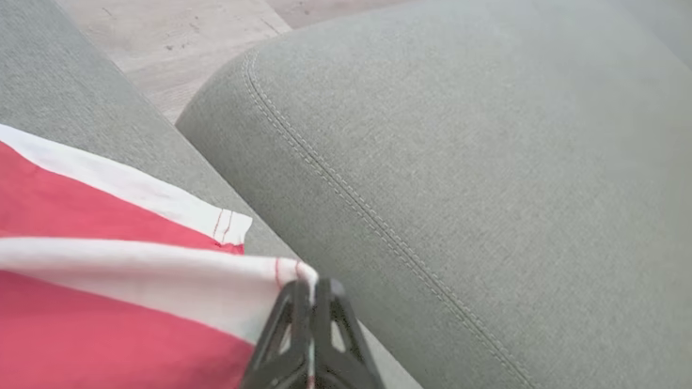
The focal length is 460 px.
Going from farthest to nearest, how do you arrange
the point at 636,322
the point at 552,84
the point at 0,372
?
the point at 552,84 > the point at 636,322 > the point at 0,372

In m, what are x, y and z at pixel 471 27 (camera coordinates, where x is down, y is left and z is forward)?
(-0.194, -0.146, 0.587)

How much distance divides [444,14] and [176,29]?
1.826 ft

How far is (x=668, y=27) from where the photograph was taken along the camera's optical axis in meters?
1.225

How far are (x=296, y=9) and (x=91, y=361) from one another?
1.131 meters

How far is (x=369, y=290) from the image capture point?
0.355 meters

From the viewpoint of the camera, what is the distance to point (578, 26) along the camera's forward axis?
788 millimetres

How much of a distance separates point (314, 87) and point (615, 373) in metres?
0.323

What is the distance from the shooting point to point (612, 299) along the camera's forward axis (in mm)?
390

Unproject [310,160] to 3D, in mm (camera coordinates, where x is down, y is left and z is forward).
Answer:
(-26, 28, 369)

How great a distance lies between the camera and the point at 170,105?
778 mm

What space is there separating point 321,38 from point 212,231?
0.275 metres

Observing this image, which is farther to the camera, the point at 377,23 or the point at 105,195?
the point at 377,23

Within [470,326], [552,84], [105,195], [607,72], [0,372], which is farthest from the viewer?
[607,72]

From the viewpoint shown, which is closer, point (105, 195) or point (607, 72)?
point (105, 195)

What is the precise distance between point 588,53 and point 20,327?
0.780 m

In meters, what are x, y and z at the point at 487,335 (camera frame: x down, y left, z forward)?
(0.104, -0.104, 0.339)

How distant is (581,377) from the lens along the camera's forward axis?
1.113ft

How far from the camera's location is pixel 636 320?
393 mm

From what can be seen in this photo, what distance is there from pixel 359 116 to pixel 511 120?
16.9cm

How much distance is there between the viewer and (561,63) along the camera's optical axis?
63.8 cm

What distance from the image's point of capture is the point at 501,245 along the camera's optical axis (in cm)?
37.0
